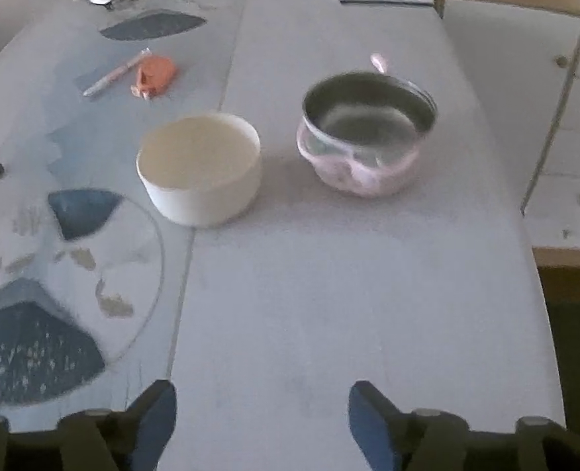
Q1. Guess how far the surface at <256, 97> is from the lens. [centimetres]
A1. 59.1

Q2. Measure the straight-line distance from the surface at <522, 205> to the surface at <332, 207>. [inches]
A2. 34.6

